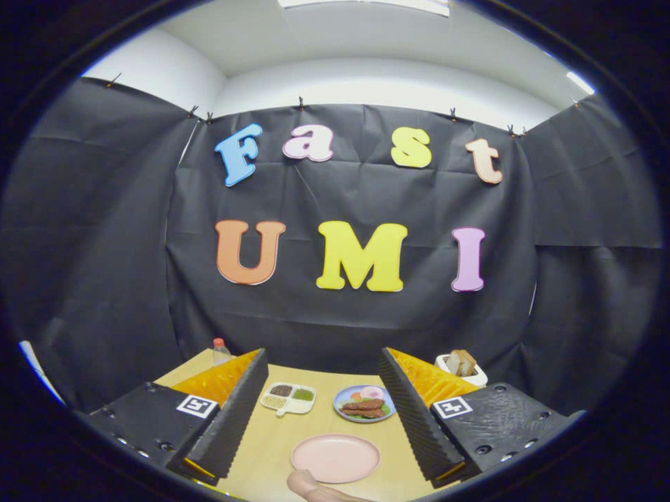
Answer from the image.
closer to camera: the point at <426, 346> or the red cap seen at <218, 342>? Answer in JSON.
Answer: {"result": "red cap seen at <218, 342>"}
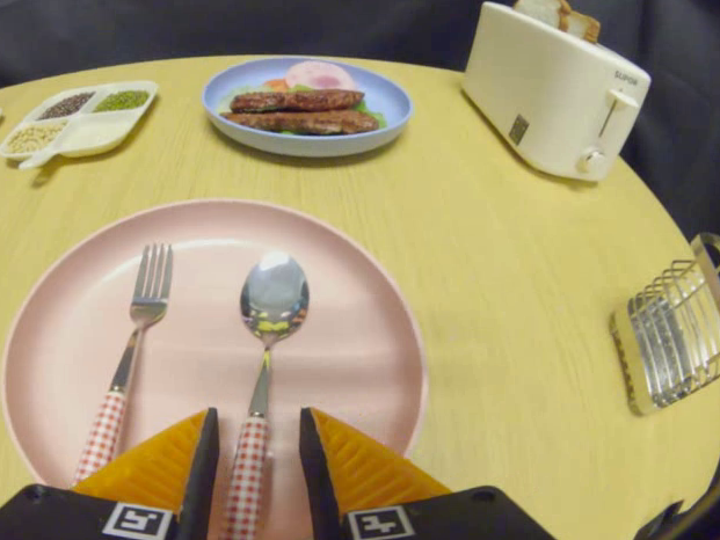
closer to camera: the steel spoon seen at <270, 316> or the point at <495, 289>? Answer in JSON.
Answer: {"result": "steel spoon seen at <270, 316>"}
